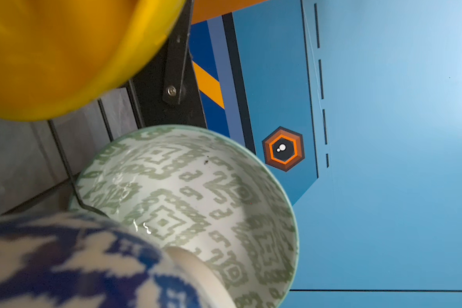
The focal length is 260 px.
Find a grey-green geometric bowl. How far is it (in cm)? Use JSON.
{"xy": [172, 180], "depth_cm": 17.1}
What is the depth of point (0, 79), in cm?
8.0
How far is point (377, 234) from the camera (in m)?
0.303
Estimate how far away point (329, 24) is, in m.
0.240
